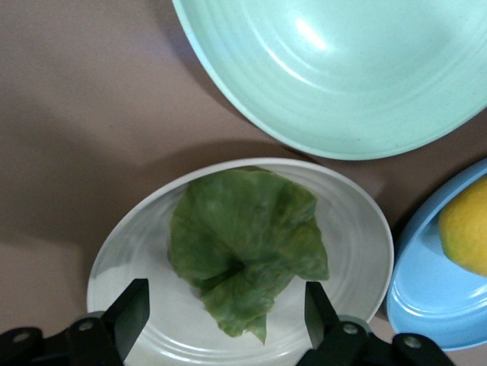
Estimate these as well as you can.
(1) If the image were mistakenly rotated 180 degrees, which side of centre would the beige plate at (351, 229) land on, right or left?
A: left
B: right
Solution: A
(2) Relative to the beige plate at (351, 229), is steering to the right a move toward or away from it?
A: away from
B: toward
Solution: B
